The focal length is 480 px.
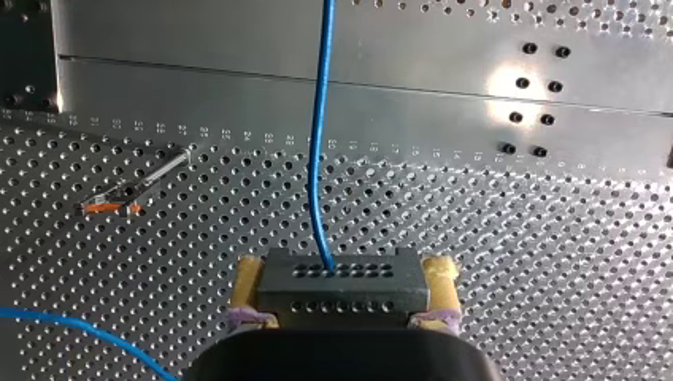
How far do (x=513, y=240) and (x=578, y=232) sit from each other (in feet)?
0.211

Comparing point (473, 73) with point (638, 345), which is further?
point (638, 345)

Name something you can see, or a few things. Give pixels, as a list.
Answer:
- cable (316,143)
- black connector block (342,289)

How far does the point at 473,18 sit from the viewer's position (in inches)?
16.47

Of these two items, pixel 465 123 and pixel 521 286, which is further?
pixel 521 286

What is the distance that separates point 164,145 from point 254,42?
0.419ft

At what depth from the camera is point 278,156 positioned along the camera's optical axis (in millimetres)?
455

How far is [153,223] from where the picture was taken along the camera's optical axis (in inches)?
18.69

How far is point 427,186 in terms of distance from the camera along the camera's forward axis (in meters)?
0.464

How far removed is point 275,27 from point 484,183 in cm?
24.3

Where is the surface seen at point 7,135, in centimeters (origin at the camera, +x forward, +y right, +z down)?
(44.4, -30.7, -6.3)

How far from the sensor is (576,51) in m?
0.428

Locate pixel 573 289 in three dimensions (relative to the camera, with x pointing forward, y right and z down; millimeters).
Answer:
(499, 245, 89)

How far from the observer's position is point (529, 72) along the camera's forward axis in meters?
0.433

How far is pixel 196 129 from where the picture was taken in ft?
1.459

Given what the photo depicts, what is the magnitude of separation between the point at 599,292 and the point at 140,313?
479 millimetres

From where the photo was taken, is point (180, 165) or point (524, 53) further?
point (180, 165)

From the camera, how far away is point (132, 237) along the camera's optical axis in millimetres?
475
